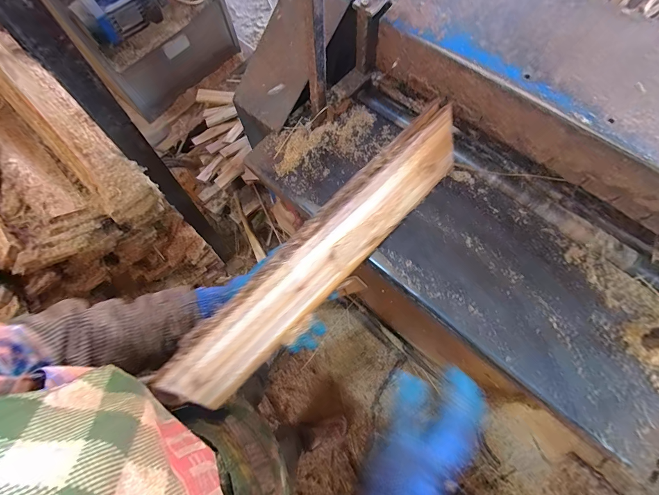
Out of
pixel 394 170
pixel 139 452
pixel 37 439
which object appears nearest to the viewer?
pixel 37 439

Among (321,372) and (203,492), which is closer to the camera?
(203,492)

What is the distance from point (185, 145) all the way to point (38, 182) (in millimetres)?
1115

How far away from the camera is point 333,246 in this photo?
41.4 cm

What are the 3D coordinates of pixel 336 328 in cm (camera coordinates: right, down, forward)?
(2.7, 32.6, 127.5)

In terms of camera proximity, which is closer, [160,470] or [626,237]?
[160,470]

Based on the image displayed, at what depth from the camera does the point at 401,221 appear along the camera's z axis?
0.498 m

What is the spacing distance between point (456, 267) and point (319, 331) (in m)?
0.227

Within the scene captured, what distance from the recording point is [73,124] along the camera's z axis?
2.102 feet

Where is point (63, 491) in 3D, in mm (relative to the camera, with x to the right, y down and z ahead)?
(-139, 127, 165)

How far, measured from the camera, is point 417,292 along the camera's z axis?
46.7 centimetres

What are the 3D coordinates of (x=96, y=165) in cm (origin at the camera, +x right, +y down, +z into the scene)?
(-44.6, -15.7, 60.5)

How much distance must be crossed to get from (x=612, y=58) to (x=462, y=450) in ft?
3.901

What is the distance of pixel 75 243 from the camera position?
1.916ft

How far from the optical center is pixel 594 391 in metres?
0.417

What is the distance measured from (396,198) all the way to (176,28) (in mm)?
1444

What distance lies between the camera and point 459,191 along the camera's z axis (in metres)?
0.516

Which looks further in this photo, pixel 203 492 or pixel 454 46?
pixel 454 46

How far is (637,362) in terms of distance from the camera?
1.397 feet

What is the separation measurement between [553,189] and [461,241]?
0.182 meters

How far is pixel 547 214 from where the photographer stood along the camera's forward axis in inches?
19.65

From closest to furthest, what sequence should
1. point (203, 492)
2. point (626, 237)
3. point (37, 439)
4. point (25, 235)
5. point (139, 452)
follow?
point (37, 439) → point (139, 452) → point (203, 492) → point (626, 237) → point (25, 235)

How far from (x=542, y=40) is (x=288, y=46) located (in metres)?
0.390
